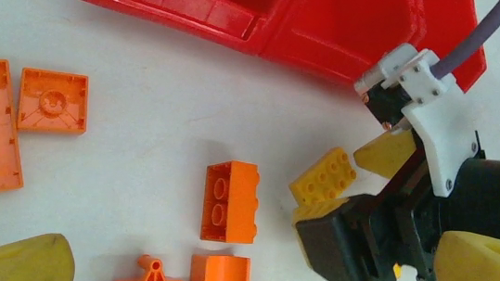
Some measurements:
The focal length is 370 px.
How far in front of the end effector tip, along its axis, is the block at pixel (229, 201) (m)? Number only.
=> 0.102
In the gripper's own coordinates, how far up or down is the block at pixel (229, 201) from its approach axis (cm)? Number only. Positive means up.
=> -6.6
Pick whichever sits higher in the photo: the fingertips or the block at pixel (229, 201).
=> the block at pixel (229, 201)
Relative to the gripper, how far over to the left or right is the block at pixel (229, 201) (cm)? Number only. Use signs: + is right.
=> -1.3
